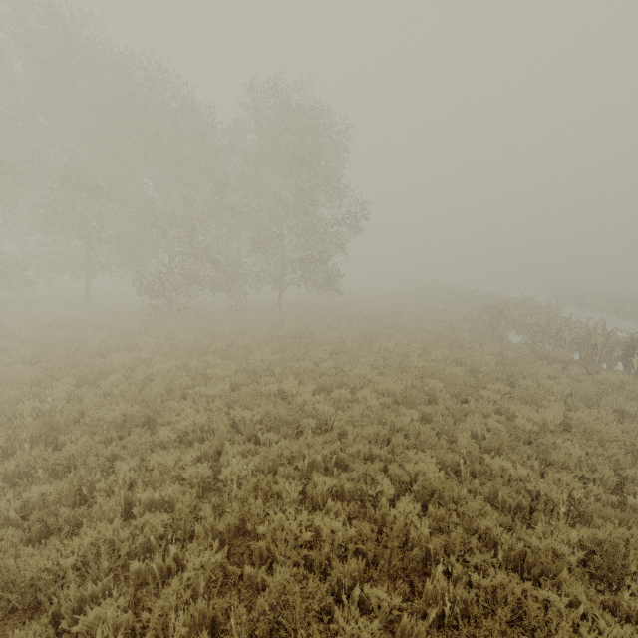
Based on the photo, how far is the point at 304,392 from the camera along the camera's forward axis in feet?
29.0

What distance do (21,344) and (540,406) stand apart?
57.3 ft

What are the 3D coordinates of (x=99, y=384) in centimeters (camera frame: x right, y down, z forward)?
(-638, 190, 927)

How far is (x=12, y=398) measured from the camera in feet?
25.0

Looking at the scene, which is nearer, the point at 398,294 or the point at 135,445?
the point at 135,445

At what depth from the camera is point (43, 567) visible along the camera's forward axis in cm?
346

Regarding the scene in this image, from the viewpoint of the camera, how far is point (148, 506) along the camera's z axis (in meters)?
4.82

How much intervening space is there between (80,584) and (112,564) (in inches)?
23.9

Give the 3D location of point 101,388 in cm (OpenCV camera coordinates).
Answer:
(-587, 187, 859)

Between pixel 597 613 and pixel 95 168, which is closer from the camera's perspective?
pixel 597 613

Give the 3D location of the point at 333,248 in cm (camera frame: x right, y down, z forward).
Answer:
(94, -456, 2072)

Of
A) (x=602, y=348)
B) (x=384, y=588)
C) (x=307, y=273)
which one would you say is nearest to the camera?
(x=384, y=588)

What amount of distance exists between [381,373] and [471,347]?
600 cm

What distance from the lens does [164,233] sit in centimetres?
1656

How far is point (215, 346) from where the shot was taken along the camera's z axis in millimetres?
12117

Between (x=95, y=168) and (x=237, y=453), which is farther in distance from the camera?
(x=95, y=168)

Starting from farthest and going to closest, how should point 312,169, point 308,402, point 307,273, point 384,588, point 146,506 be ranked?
point 307,273, point 312,169, point 308,402, point 146,506, point 384,588

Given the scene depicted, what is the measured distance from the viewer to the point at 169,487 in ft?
16.1

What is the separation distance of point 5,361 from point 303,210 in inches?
545

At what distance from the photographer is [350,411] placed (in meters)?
7.53

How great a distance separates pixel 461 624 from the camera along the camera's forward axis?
338 centimetres

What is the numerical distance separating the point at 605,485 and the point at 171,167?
68.0 ft
